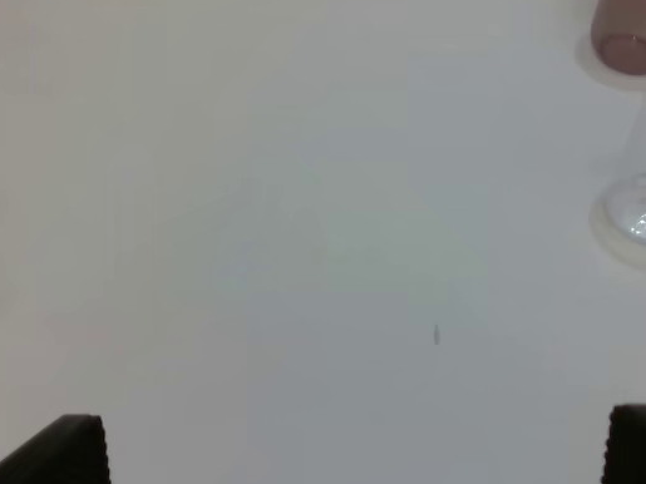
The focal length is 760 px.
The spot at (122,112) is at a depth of 0.509 m.
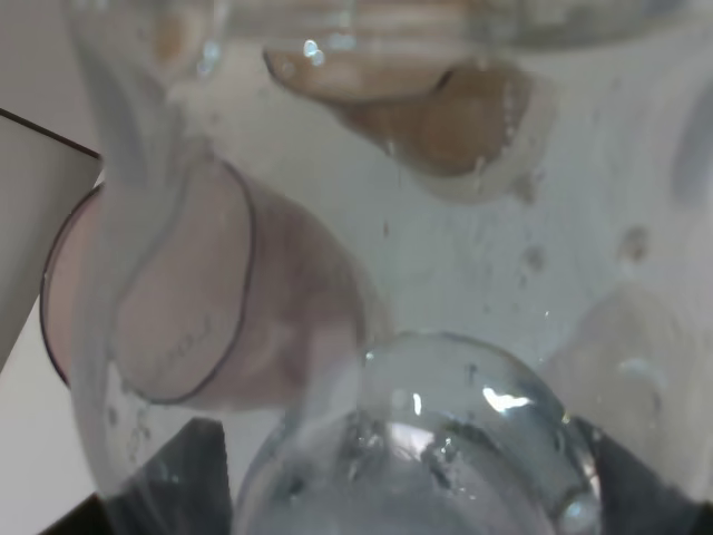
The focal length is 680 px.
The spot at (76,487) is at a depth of 0.281 m.
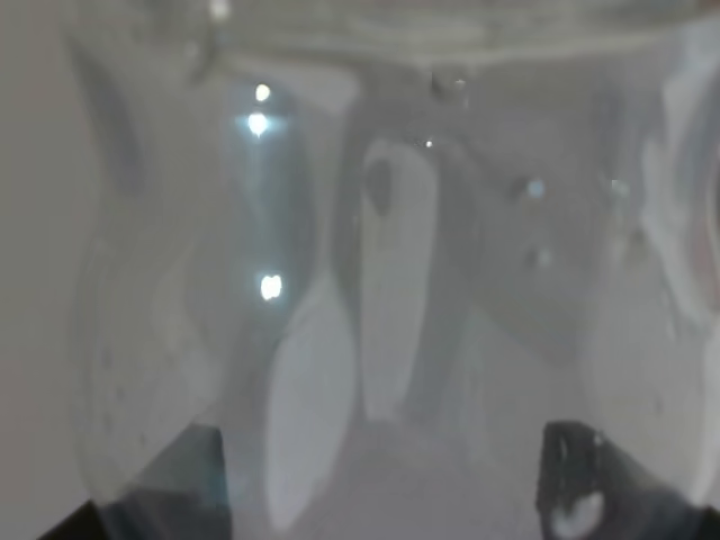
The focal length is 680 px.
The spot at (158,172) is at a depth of 0.254 m.
